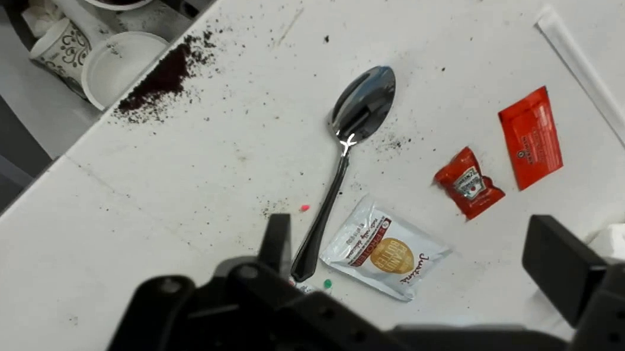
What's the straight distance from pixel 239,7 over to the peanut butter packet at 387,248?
22.3 cm
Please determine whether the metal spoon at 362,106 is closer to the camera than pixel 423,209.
Yes
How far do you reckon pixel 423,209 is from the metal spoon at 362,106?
12.0 cm
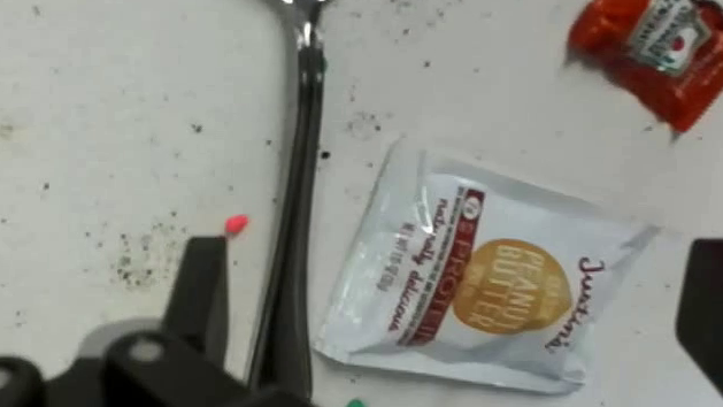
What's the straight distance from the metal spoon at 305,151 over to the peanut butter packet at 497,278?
7.9 cm
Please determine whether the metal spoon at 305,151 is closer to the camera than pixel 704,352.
No
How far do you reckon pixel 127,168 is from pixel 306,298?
6.8 cm
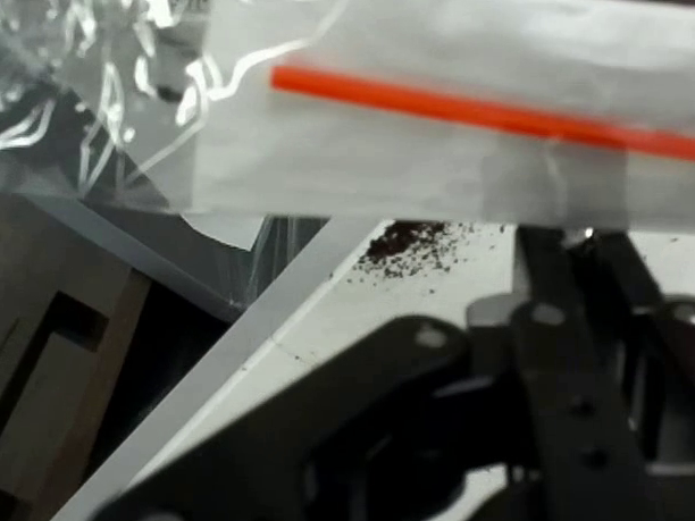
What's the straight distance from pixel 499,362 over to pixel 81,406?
46.2 cm
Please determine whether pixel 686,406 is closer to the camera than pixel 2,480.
Yes
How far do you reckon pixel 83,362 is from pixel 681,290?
45.6 cm
